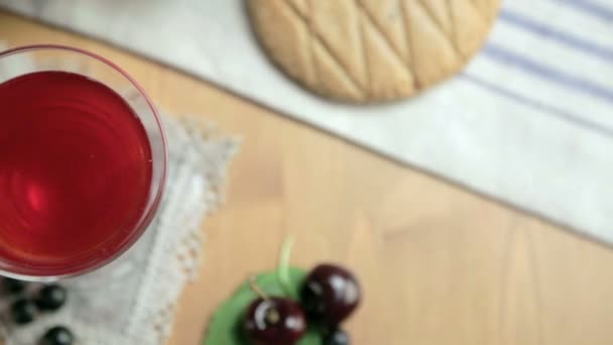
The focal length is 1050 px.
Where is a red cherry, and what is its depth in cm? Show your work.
Position in the image: (330, 294)
Endpoints: (317, 320), (344, 268)
Size in the image = sqrt((344 - 317)^2 + (320 - 268)^2) = 59 px
Real size ≈ 2.3 cm
Depth = focal length * real size / size in the image = 1050 * 2.3 / 59 = 40.9 cm
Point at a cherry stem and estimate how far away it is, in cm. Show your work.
Position in the image: (285, 264)
Endpoints: (285, 293), (289, 235)
Size in the image = sqrt((289 - 285)^2 + (293 - 235)^2) = 58 px
Real size ≈ 2.3 cm
Depth = focal length * real size / size in the image = 1050 * 2.3 / 58 = 41.6 cm
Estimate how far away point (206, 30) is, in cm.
43.9
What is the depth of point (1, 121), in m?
0.378
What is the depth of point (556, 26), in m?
0.452
